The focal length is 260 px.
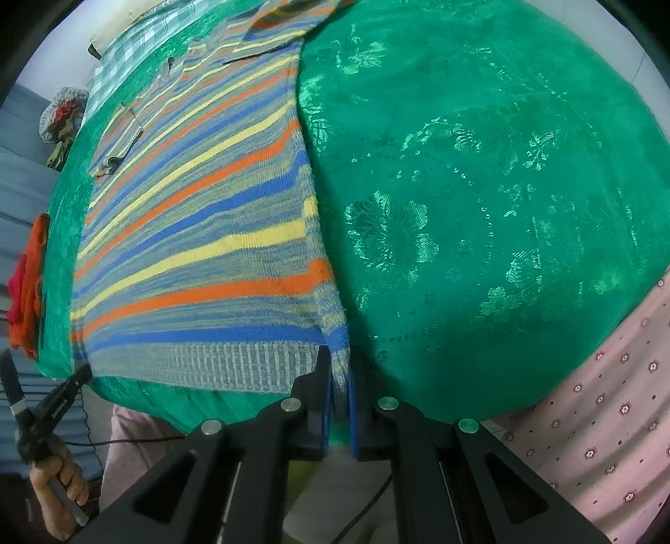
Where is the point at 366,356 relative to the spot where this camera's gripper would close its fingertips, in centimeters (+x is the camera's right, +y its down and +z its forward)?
(1.3, -0.4, -1.1)

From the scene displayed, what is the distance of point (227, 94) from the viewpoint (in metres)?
0.178

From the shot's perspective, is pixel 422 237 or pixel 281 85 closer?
pixel 422 237

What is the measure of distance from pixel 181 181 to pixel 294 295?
0.137 metres

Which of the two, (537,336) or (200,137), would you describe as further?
(200,137)

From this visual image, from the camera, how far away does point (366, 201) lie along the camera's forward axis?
0.122 m

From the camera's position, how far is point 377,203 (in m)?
0.120

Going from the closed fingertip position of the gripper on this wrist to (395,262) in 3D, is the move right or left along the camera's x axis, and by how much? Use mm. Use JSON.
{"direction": "right", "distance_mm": 26}

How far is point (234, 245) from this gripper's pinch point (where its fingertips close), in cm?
8.5

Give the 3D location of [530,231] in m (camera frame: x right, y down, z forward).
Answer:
(0.092, -0.027, 0.095)

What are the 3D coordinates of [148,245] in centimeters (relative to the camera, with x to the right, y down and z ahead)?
(-15.3, -3.4, 16.6)

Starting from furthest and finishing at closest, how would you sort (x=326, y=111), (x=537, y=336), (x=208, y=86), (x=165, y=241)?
1. (x=208, y=86)
2. (x=165, y=241)
3. (x=326, y=111)
4. (x=537, y=336)

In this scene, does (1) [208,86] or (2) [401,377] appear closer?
(2) [401,377]

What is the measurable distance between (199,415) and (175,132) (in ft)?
0.856

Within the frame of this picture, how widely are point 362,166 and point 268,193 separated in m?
0.055

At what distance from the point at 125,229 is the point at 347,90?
0.232 meters

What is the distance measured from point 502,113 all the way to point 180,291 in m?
0.227

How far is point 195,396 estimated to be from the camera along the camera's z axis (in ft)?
0.463

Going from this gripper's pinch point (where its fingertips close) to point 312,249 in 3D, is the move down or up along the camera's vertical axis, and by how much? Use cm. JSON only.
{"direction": "up", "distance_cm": 5.5}

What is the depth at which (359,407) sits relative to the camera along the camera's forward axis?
7.6cm

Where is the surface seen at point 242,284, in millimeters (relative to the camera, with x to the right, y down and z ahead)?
(-52, -1, 135)

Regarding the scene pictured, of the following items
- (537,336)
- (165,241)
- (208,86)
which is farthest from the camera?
(208,86)

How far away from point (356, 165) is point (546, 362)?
0.469ft

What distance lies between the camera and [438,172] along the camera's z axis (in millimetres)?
112

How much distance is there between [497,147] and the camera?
10.0 cm

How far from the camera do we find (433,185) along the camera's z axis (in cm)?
11.2

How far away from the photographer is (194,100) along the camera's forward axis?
0.199m
